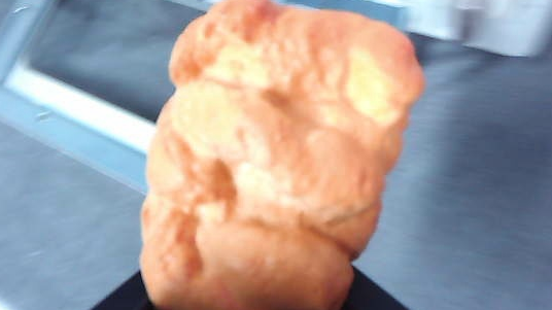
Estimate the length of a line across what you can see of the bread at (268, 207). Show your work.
Physical size ~ 4.4 cm
Opposite edges: (147, 178), (372, 233)
Size in the image = sqrt((372 - 147)**2 + (233 - 178)**2) = 232 px
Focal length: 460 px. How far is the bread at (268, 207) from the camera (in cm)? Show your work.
Distance from the camera = focal length * physical size / size in the image = 460 * 4.4 / 232 = 8.7 cm
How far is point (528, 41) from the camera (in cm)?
24.4
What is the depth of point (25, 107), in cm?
39.5
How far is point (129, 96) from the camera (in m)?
0.366
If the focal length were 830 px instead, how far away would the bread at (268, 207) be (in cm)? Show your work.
Distance from the camera = focal length * physical size / size in the image = 830 * 4.4 / 232 = 15.7 cm
